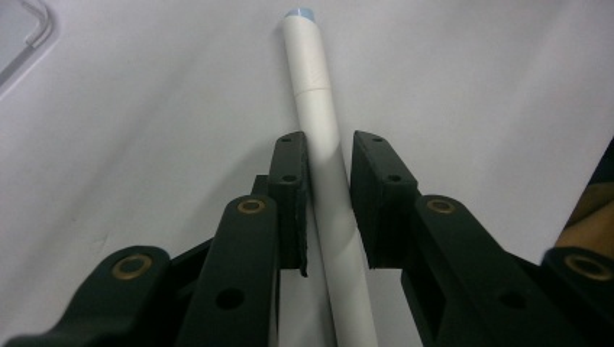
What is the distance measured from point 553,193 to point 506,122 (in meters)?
0.04

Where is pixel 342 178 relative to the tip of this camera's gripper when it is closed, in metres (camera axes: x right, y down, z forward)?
(0.001, -0.005, -0.015)

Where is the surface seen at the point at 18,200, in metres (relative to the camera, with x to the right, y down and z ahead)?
(-0.087, 0.008, 0.094)

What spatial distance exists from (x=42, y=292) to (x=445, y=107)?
0.15 metres

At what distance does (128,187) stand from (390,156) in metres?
0.08

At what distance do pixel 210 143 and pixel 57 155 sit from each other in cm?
4.7

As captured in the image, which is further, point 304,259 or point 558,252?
point 304,259

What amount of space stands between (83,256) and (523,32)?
0.597 ft

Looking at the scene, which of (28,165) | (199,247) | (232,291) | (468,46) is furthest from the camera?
(468,46)

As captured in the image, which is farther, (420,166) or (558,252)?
(420,166)

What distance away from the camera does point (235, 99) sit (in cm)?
10.7

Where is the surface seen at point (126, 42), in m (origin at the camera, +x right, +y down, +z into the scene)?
(-0.059, -0.043, 0.103)

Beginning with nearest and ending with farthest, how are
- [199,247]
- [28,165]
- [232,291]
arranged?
[232,291]
[199,247]
[28,165]

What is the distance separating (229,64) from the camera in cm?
10.8

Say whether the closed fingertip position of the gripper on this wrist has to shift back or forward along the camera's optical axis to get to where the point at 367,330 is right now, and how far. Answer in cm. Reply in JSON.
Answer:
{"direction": "back", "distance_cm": 2.0}

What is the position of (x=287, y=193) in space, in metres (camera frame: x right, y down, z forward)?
(-0.004, 0.005, 0.074)

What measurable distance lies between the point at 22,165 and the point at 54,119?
0.66 inches

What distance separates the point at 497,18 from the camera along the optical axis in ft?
0.41

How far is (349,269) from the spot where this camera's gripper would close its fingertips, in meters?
0.03

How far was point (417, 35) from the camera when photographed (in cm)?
12.0

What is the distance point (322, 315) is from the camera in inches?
4.21

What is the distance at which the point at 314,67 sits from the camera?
96mm

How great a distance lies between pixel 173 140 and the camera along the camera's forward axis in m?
0.10

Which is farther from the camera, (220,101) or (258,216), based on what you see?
(220,101)

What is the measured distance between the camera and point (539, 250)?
12.4 centimetres

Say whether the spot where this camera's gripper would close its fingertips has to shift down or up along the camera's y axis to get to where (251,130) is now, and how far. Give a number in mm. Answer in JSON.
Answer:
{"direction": "up", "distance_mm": 21}

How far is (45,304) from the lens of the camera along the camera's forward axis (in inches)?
3.68
